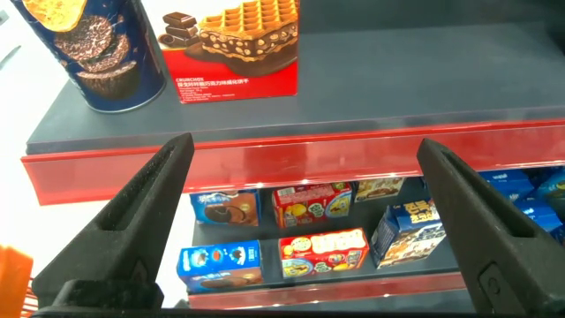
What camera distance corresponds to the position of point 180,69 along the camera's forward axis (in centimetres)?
20.2

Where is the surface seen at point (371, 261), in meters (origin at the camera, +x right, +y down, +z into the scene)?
(0.157, 0.175, 0.508)

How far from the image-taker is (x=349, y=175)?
0.225 m

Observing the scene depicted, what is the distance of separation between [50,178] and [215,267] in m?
0.289

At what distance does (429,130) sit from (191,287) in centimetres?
42.6

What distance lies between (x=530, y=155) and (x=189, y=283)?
45.7 cm

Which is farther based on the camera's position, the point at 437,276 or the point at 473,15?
the point at 437,276

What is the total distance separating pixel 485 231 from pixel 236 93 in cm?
18.3

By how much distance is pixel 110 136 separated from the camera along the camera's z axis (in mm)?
205

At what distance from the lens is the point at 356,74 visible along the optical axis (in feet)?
0.812

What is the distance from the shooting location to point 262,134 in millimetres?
210

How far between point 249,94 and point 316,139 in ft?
0.210

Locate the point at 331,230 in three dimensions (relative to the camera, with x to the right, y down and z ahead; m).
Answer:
(0.094, 0.129, 0.553)

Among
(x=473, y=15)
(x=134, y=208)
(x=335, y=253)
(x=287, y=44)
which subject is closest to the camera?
(x=134, y=208)

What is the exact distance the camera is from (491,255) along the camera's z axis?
0.264 feet

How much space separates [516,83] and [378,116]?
0.130 meters

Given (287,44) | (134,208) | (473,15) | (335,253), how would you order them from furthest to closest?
(335,253), (473,15), (287,44), (134,208)

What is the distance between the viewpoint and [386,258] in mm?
475

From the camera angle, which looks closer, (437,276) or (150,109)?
(150,109)

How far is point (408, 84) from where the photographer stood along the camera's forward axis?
9.40 inches

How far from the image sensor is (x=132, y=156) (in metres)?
0.203

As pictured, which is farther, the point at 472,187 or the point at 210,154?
the point at 210,154

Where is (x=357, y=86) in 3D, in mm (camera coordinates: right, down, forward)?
(62, -63, 238)
